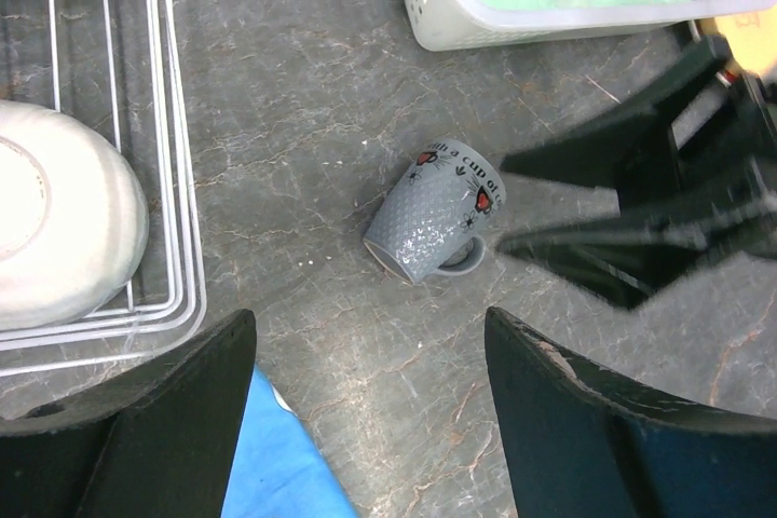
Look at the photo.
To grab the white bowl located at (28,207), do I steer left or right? left
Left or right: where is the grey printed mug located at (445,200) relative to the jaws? right
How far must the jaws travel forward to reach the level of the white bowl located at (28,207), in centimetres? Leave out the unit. 6.0
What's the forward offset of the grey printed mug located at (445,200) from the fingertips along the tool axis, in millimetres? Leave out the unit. 140
